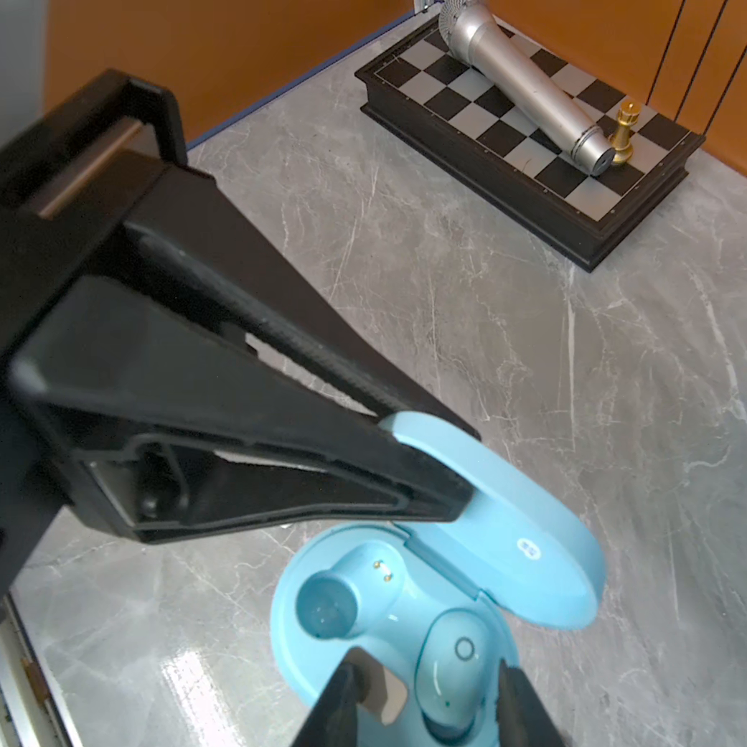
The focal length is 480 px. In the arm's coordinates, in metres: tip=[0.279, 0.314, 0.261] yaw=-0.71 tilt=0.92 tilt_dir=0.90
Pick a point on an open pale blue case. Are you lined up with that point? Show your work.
Open pale blue case: at (402, 597)
Going straight down, the gripper lands at: (431, 695)
Gap right in the picture: about -0.007 m
Gap up in the picture: about 0.018 m
Picture right, in the arm's axes = (cos(yaw), sin(yaw)) = (cos(-0.71), sin(-0.71)) = (0.758, -0.652)
Picture up, in the arm's axes = (-sin(yaw), cos(yaw)) = (0.652, 0.758)
Move = gap right * picture right + gap up * picture up = -0.007 * (0.758, -0.652) + 0.018 * (0.652, 0.758) = (0.006, 0.018) m
Goal = tip + move = (0.279, 0.314) + (0.006, 0.018) = (0.285, 0.332) m
Length of the move = sqrt(0.006^2 + 0.018^2) = 0.019 m
Lined up (within 0.02 m)? 0.019 < 0.02, so yes
